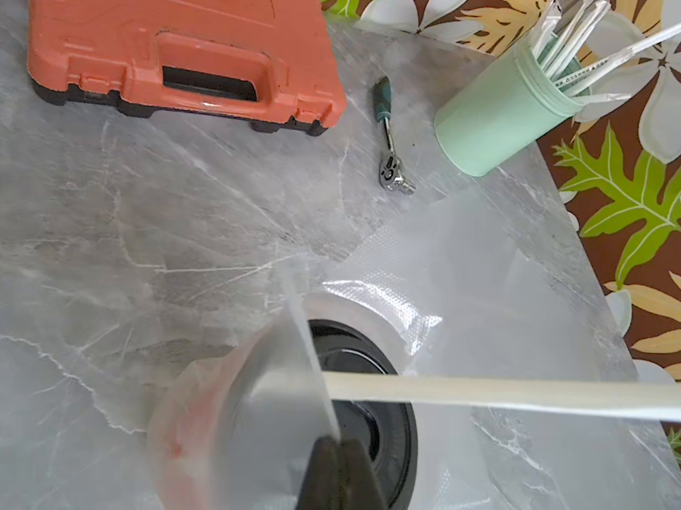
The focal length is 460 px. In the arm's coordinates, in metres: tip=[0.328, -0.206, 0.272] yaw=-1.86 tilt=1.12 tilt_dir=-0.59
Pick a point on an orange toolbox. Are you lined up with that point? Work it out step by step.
Orange toolbox: pixel (172, 18)
Going straight down, the gripper lands at: (117, 503)
Gap right in the picture ≈ -0.044 m (measured in the arm's xy plane; from this camera angle, the point appears right of the landing spot)
Gap up in the picture ≈ 0.325 m
Picture right, in the arm's axes = (cos(yaw), sin(yaw)) = (cos(-1.86), sin(-1.86)) = (-0.285, -0.958)
Picture up, in the arm's axes = (-sin(yaw), cos(yaw)) = (0.958, -0.285)
Move = gap right × picture right + gap up × picture up = -0.044 × (-0.285, -0.958) + 0.325 × (0.958, -0.285) = (0.324, -0.050) m
New position = tip + move = (0.328, -0.206) + (0.324, -0.050) = (0.652, -0.256) m
Distance to move = √(0.324² + (-0.050)²) = 0.328 m
Lined up (within 0.02 m)? 0.328 ≥ 0.02, so no
